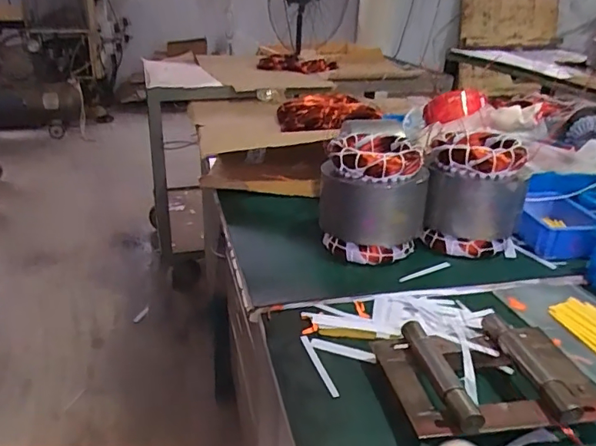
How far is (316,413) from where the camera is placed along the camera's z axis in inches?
20.31

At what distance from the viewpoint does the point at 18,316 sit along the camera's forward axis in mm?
2040

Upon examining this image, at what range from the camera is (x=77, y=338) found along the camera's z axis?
6.156 feet

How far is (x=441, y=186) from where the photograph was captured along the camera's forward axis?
2.583ft

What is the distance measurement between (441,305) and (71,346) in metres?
1.604

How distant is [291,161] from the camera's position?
3.651ft

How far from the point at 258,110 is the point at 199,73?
0.549 m

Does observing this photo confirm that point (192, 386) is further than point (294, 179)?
Yes

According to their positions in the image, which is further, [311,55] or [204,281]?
[311,55]

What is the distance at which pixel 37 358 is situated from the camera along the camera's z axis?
188.9 cm

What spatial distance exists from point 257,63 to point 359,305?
5.637ft

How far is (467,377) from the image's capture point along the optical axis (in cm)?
54.9

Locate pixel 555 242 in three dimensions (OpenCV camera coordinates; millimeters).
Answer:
(376, 28, 783)

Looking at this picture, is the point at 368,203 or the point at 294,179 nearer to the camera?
the point at 368,203

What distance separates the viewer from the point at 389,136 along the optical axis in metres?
0.804

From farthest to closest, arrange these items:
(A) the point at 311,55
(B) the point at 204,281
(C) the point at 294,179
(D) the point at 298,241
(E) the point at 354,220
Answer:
(A) the point at 311,55, (B) the point at 204,281, (C) the point at 294,179, (D) the point at 298,241, (E) the point at 354,220

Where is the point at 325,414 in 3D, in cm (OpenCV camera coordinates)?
(2.7, 19.3, 51.4)

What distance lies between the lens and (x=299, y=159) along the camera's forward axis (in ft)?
3.619

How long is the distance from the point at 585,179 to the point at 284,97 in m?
1.050

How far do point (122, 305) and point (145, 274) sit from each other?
0.222 metres

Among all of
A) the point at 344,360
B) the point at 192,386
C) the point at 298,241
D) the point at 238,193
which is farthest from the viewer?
the point at 192,386

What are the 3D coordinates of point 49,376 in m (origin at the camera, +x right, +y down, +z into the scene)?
(-0.908, 0.562, 1.786)

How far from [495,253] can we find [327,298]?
0.285m
